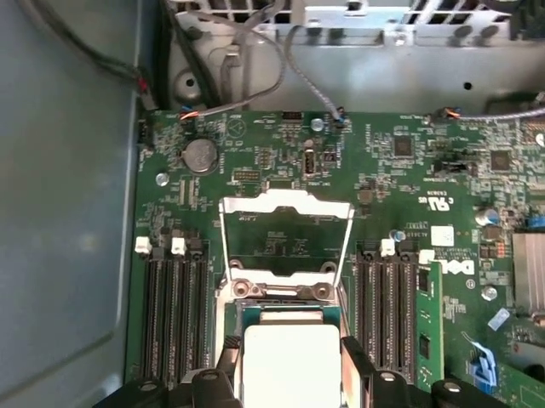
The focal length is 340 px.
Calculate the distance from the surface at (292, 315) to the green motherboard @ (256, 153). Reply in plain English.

Roughly 101 mm.

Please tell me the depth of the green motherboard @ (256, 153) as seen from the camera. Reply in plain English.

The green motherboard @ (256, 153) sits about 206 mm away.

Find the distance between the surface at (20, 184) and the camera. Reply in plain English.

Its depth is about 119 mm.

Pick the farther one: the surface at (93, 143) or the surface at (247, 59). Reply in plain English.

That would be the surface at (247, 59).

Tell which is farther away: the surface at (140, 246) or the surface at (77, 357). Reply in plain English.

The surface at (140, 246) is the farther one.

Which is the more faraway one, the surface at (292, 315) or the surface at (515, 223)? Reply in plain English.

The surface at (515, 223) is deeper.

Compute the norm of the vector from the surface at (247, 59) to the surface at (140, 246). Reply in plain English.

They're about 142 mm apart.

